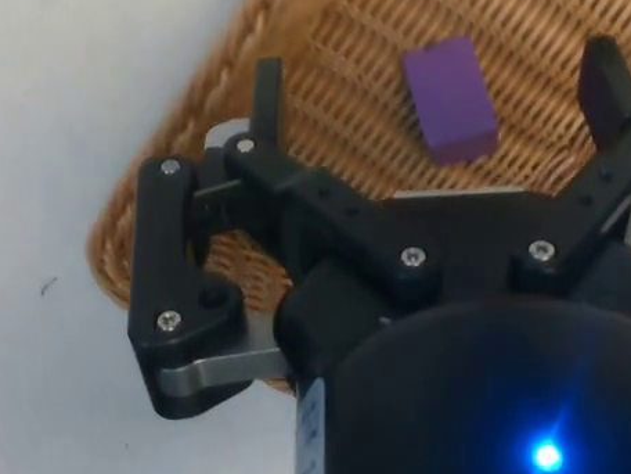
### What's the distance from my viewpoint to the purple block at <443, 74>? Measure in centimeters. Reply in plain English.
From the viewpoint of this photo, the purple block at <443, 74> is 35.3 centimeters away.

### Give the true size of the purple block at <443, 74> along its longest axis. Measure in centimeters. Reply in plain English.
The longest measurement of the purple block at <443, 74> is around 5.3 centimeters.

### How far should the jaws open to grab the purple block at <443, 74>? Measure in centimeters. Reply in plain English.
The width of the purple block at <443, 74> is 2.9 centimeters.

